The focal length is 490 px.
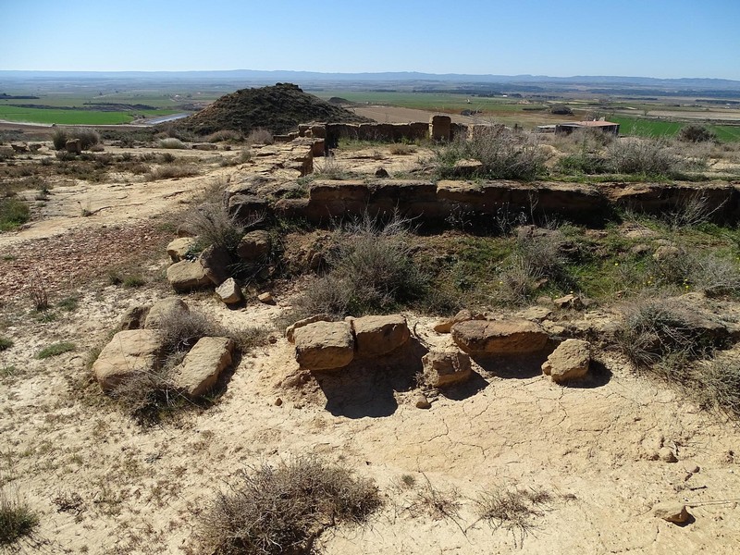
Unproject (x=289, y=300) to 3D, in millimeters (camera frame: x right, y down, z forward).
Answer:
(-976, 276, 5914)

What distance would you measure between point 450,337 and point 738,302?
2.98m

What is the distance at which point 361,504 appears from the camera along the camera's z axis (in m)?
3.12

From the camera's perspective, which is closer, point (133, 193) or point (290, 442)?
point (290, 442)

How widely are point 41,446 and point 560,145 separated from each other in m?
13.0

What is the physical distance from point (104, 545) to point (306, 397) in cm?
176

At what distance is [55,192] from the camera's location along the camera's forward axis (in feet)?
40.0

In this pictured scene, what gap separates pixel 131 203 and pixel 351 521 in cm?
977

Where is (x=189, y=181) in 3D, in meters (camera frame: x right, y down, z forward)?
(-4.88, -2.58, 13.08)

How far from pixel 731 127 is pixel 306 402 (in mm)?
39516

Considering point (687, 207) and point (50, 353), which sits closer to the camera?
point (50, 353)

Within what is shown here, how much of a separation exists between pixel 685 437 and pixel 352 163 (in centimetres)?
929

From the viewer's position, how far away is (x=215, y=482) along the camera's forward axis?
11.1ft

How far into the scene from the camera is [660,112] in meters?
59.2

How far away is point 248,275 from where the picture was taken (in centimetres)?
641

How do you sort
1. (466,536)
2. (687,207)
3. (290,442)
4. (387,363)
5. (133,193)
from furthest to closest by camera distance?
(133,193)
(687,207)
(387,363)
(290,442)
(466,536)

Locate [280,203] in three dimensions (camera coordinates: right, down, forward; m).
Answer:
(-1.31, -1.08, 7.11)

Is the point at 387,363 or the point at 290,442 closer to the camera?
the point at 290,442

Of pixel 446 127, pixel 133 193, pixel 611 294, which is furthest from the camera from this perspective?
pixel 446 127

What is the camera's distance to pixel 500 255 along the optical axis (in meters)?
6.21

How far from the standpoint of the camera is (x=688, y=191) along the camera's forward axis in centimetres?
714

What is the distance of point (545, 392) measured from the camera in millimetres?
4113

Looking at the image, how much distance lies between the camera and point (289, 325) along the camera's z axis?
5.23 metres
